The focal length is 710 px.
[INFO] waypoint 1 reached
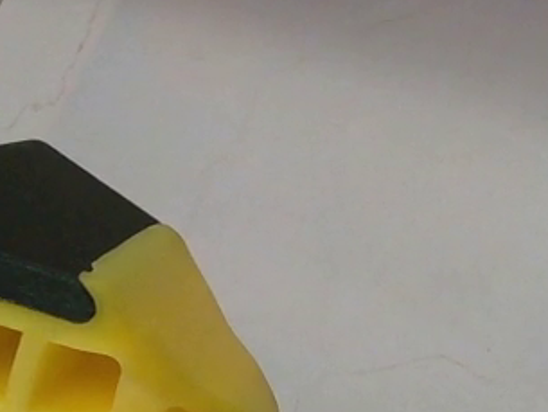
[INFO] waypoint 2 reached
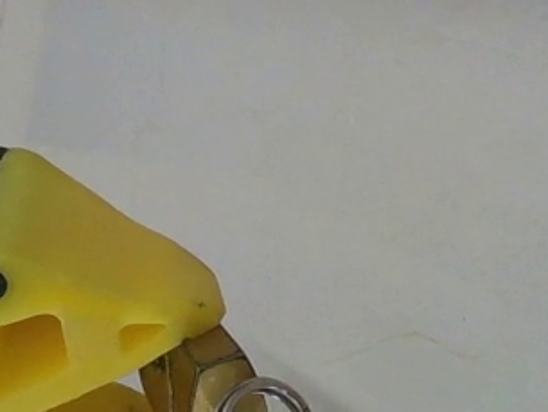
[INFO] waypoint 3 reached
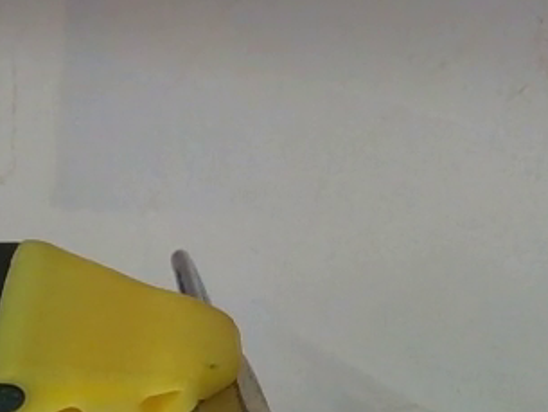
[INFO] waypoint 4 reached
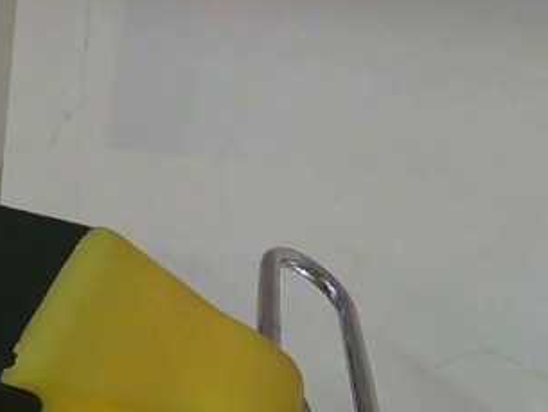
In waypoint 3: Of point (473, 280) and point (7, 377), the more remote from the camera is point (473, 280).
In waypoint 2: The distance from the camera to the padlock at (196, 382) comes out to 9.3 centimetres.
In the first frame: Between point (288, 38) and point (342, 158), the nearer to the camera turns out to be point (342, 158).
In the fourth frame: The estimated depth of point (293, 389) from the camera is 9.0 centimetres.
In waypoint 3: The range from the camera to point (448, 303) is 17.4 centimetres.
